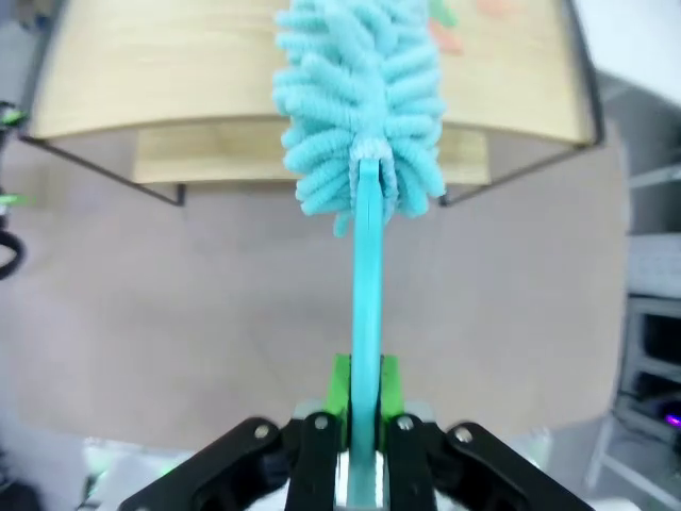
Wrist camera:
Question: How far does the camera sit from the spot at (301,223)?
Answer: 55.5 centimeters.

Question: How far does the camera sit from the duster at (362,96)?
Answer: 12.5 centimeters.

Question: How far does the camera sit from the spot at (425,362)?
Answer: 57.1 centimeters.

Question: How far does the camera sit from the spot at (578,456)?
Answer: 157.7 centimeters.

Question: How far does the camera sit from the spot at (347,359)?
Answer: 13.1 centimeters.

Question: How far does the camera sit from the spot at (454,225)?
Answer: 57.1 centimeters.

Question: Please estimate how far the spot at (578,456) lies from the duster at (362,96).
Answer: 219.8 centimeters.

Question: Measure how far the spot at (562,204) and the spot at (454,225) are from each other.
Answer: 21.5 centimeters.

